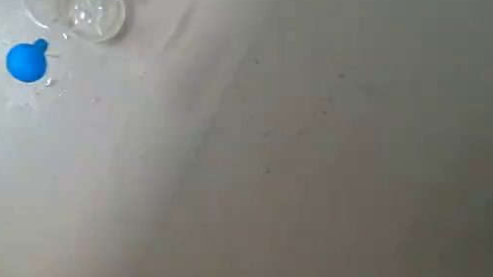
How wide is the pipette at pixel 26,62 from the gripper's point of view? That'd be about 3.4 centimetres.
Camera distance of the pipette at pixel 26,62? Looks like 33.6 centimetres.
